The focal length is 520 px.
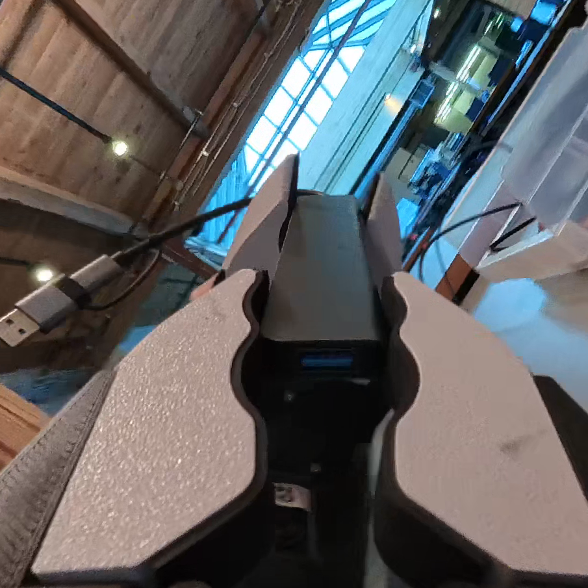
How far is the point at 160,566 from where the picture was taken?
0.06 meters

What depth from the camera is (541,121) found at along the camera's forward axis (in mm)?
322

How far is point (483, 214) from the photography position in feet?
1.70

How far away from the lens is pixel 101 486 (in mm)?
74

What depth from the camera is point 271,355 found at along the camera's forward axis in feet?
0.37

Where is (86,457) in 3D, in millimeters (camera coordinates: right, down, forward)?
(-30, 24, 78)

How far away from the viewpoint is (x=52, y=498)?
0.237ft

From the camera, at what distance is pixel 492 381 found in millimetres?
89

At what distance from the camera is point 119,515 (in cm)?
6.9

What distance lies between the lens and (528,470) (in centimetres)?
7.3
